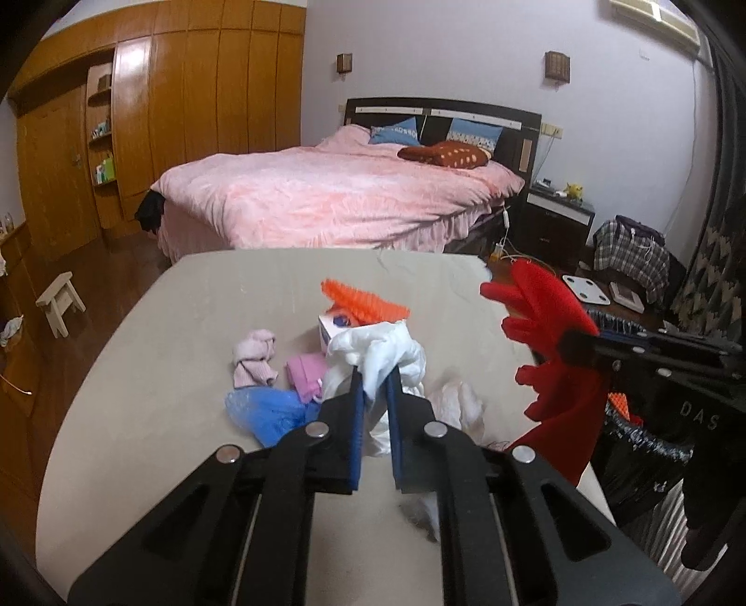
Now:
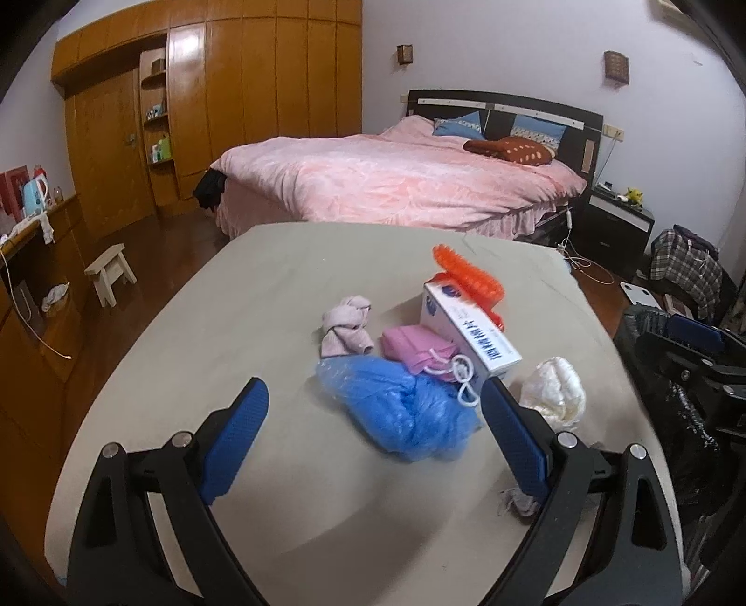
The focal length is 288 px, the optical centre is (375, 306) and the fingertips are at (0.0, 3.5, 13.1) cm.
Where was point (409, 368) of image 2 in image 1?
[301, 398]
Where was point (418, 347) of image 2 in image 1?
[309, 377]
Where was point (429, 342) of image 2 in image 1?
[319, 372]
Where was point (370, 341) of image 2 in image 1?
[272, 372]
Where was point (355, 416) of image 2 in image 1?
[260, 441]
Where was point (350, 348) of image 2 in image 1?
[256, 380]
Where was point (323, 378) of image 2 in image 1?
[230, 410]
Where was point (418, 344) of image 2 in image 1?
[310, 374]
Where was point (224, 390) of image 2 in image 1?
[155, 423]
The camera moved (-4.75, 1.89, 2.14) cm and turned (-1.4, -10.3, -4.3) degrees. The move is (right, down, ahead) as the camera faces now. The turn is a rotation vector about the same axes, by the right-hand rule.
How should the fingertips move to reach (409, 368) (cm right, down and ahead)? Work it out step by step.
Match in image 1: (301, 398)
Lens distortion: too large to triangulate
Depth ~ 19.4 cm
Right of the camera ~ 2.4 cm
Down from the camera ~ 4.3 cm
Offset = (right, down, depth) - fingertips = (2.4, 4.3, 19.4) - (0.0, 3.5, 13.1) = (2.4, 0.8, 6.3) cm
Between the fingers? no
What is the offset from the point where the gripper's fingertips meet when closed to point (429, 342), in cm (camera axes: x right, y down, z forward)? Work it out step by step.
Match in image 1: (319, 372)
Lens distortion: small
With the camera's turn undone = (319, 372) rotated by (1.4, 10.3, 4.3) degrees = (367, 361)
Shift in x = 367 - 429 = -62 px
Pixels from centre = 367 - 375 = -8 px
Depth = (focal length * move right - pixels from centre * move ahead) / shift = (288 * (-4.75) - (-8) * 2.14) / (-62) = (-1368 - (-17.12)) / (-62) = -1350.88 / (-62) = 21.8 cm
Right of the camera = (x - centre x) * depth / focal length = (429 - 375) * 21.8 / 288 = 4.1 cm
Down from the camera = (y - centre y) * depth / focal length = (342 - 306) * 21.8 / 288 = 2.7 cm
Offset = (right, down, depth) - fingertips = (4.1, 2.7, 21.8) - (0.0, 3.5, 13.1) = (4.1, -0.8, 8.7) cm
Between the fingers? no
